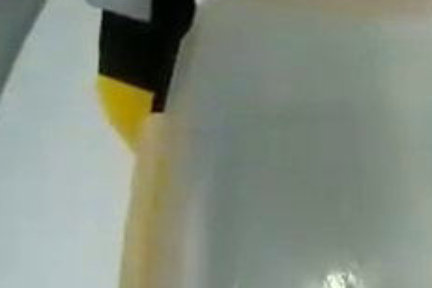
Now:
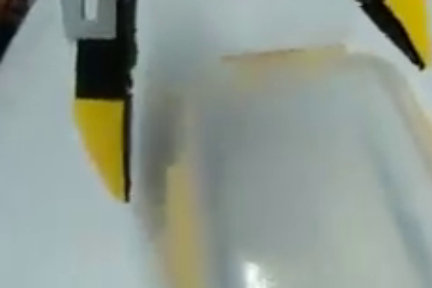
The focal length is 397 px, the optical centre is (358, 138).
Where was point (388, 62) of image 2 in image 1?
out of view
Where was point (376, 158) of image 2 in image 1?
out of view
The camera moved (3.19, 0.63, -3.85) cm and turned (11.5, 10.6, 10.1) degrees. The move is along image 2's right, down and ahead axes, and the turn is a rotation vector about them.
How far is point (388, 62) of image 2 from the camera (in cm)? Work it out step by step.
In image 1: out of view, so can't triangulate
Depth ≈ 31.0 cm
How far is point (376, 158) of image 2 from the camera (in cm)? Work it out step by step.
In image 1: out of view, so can't triangulate
Depth ≈ 24.8 cm
